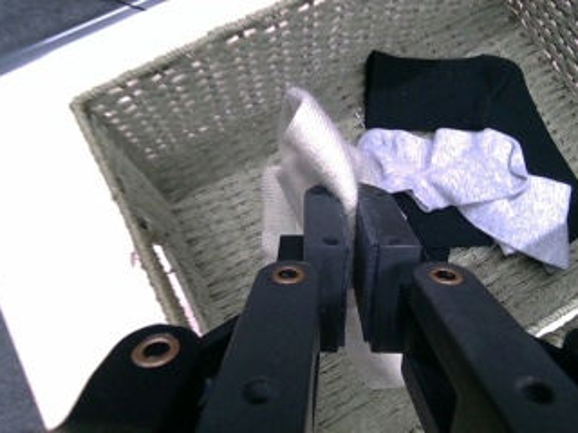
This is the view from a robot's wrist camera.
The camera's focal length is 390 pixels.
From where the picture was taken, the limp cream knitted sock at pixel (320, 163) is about 11.4 cm away.
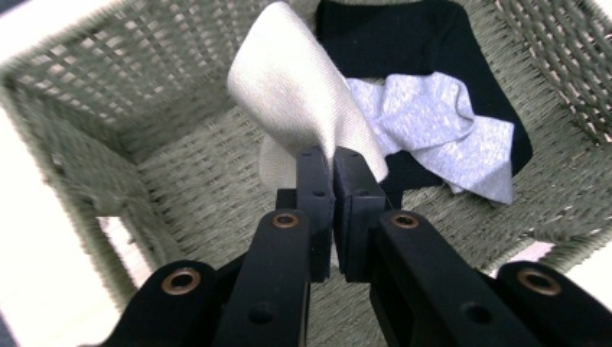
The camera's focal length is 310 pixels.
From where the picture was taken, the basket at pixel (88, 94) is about 22.0 cm away.
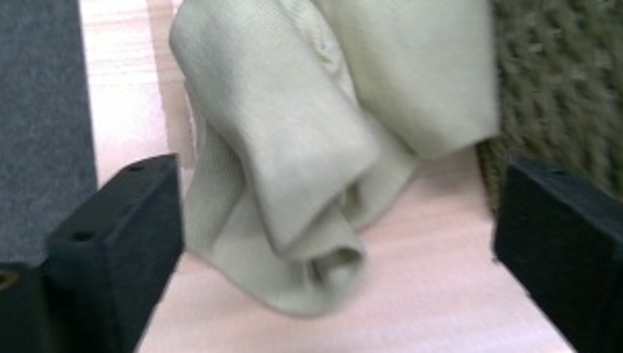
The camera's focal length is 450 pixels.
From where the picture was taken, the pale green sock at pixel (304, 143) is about 13.3 cm away.
